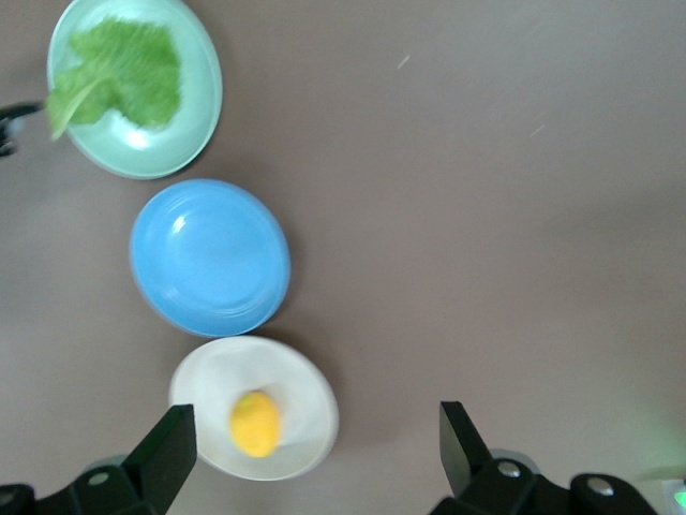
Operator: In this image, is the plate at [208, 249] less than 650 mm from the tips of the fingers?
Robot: Yes.
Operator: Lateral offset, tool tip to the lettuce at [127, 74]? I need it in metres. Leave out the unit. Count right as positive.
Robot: -0.215
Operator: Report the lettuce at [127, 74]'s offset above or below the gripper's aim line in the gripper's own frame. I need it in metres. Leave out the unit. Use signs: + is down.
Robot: -0.220
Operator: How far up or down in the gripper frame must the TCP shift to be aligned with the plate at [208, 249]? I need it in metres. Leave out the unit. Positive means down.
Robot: -0.031
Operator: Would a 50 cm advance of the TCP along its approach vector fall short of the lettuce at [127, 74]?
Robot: No.
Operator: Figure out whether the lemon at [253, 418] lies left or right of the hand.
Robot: left
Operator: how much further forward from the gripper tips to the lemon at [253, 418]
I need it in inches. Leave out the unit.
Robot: 12.9
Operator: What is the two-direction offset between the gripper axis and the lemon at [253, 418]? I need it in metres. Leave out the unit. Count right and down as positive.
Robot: -0.100, 0.176
